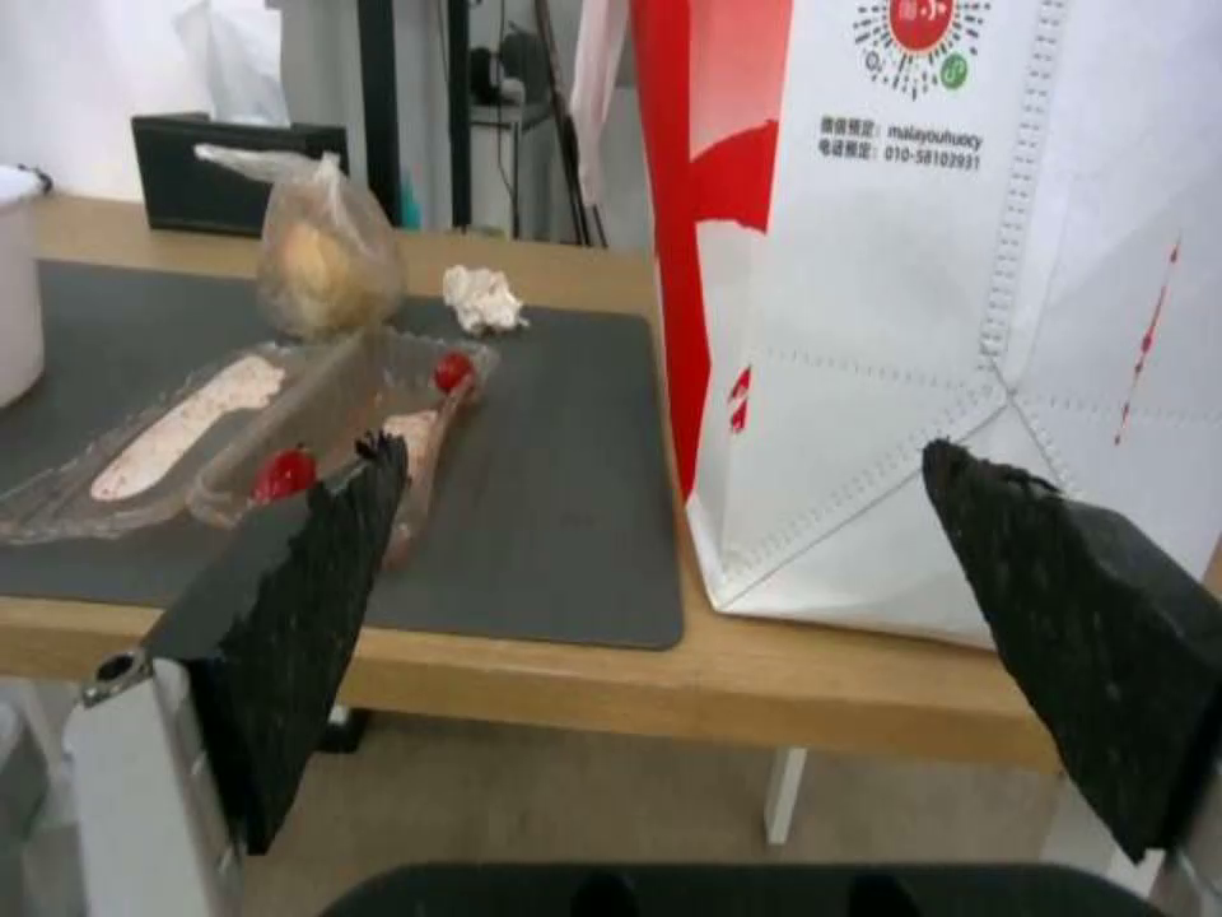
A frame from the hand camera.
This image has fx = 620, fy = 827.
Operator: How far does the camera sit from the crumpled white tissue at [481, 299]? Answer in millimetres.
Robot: 556 millimetres
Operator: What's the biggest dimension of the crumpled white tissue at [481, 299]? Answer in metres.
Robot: 0.068 metres
